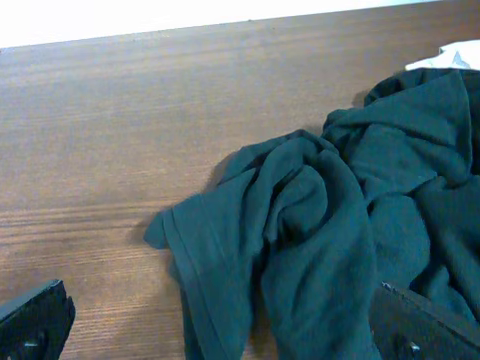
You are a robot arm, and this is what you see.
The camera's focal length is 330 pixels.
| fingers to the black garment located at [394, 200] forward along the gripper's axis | 104 millimetres. |
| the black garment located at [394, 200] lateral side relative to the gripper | Right. |
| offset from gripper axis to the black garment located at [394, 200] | Right: 107 millimetres, down: 23 millimetres. |
